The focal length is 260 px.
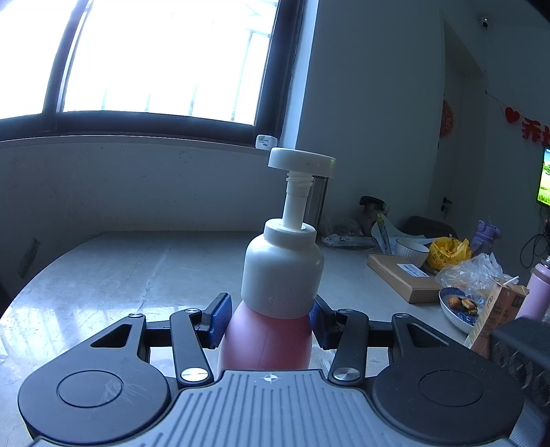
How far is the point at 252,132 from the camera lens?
82.1 centimetres

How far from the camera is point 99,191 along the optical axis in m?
0.57

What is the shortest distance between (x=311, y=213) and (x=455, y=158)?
4.125ft

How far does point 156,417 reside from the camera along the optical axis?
0.05m

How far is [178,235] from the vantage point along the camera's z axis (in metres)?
0.71

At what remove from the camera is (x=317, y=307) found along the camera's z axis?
125 mm

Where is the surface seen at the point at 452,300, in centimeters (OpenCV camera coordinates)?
(34.3, 10.9, 46.5)

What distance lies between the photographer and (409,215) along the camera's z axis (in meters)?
1.04

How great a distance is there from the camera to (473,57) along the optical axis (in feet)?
3.39

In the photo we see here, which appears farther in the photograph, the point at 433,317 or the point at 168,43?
the point at 168,43

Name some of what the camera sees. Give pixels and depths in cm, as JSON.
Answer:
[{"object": "pale table", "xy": [103, 275], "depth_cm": 40.9}, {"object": "pink pump bottle", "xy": [265, 340], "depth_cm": 11.2}]

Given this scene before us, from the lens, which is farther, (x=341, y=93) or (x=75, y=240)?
(x=341, y=93)

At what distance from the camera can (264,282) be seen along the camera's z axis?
11.0 centimetres

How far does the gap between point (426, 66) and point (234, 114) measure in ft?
2.92

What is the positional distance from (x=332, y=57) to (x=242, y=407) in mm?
951

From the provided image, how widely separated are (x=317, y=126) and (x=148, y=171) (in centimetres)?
52.5

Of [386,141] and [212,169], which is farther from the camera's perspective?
[386,141]

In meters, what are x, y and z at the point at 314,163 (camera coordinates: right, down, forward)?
(0.010, -0.032, 0.097)
